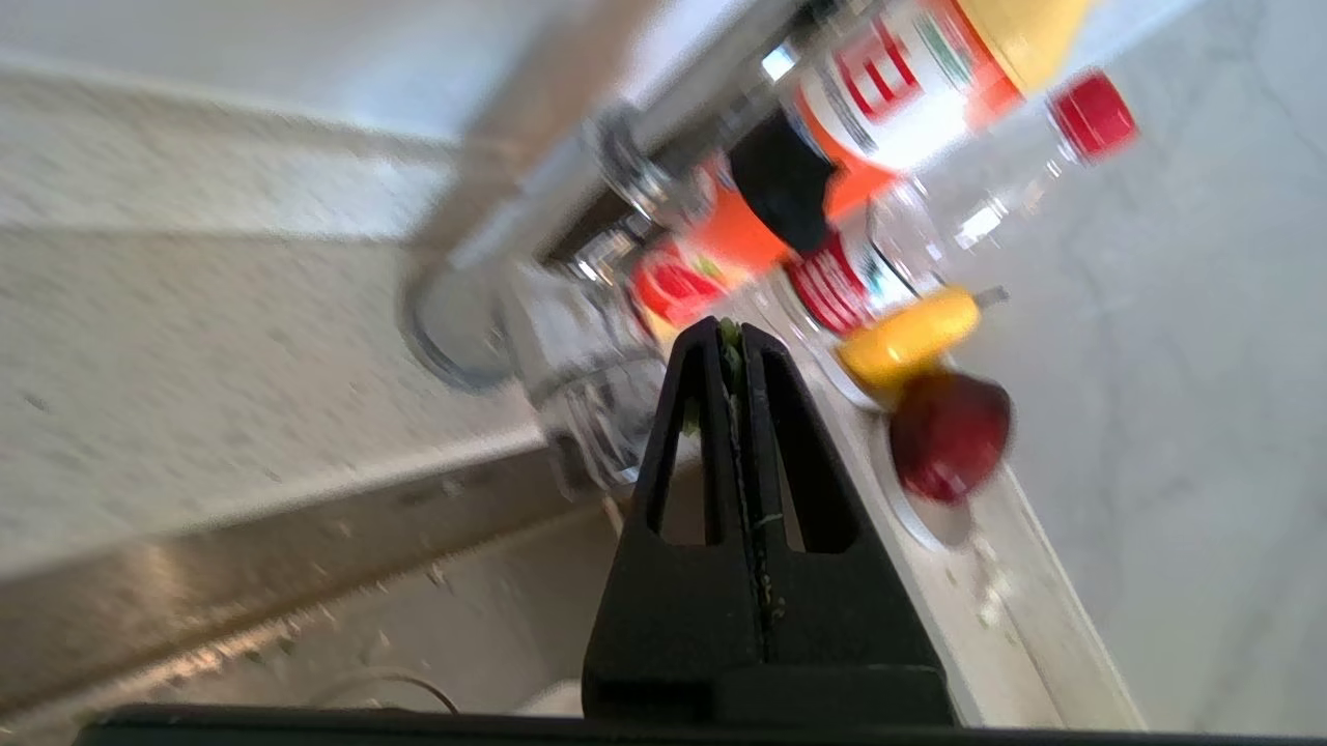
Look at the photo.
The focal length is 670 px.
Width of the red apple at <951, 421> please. 0.073 m.
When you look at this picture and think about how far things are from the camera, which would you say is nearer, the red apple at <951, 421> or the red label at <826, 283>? The red label.
